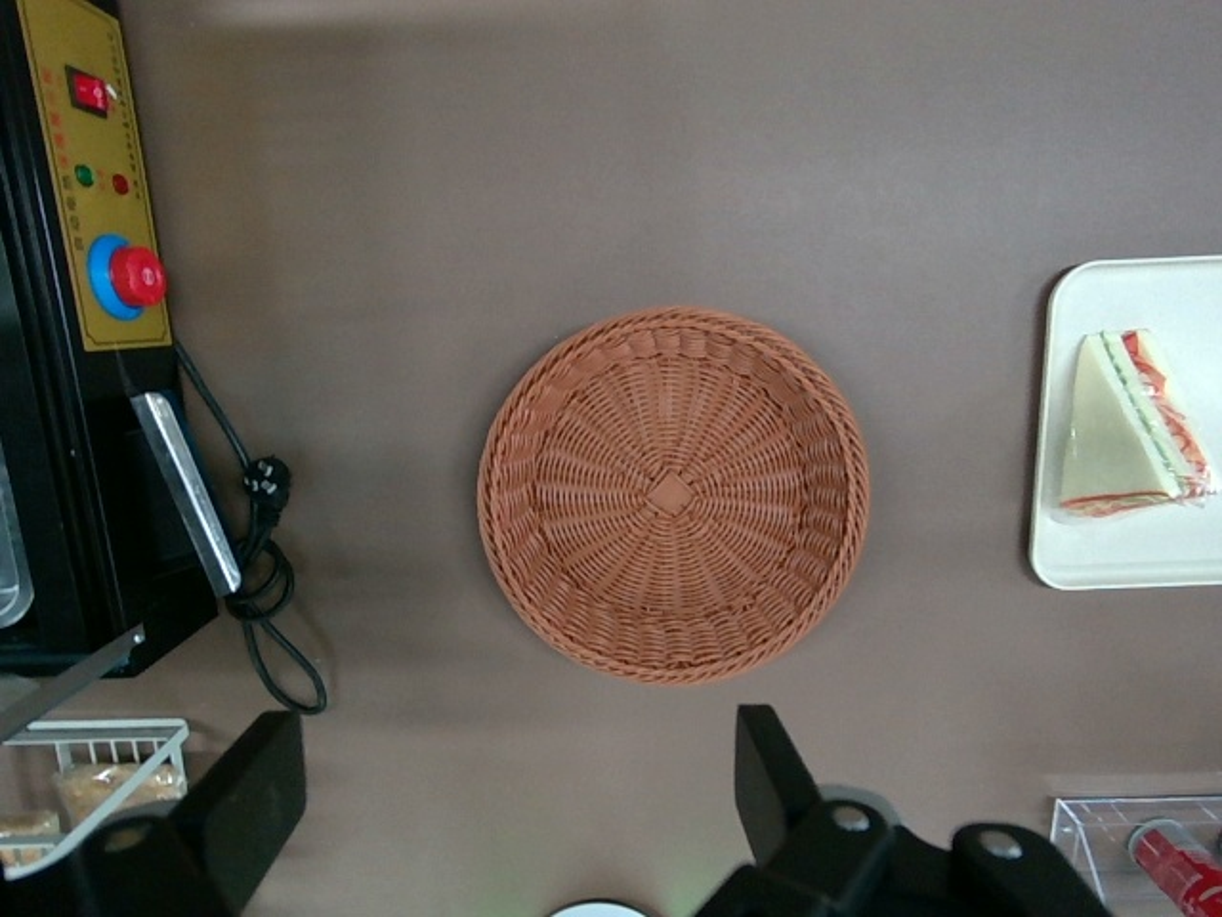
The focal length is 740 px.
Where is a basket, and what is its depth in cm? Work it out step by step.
Pixel: (676, 482)
Opposite edges: (480, 495), (867, 495)
Span in the image = 867 - 480 = 387 px
Real span ≈ 29.1 cm
Distance from the camera = focal length · real span / span in the image = 740 · 29.1 / 387 = 55.6 cm
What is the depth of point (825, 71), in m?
0.541
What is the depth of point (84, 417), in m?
0.487
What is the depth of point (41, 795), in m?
0.685
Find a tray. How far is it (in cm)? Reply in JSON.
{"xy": [1159, 545], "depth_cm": 61.3}
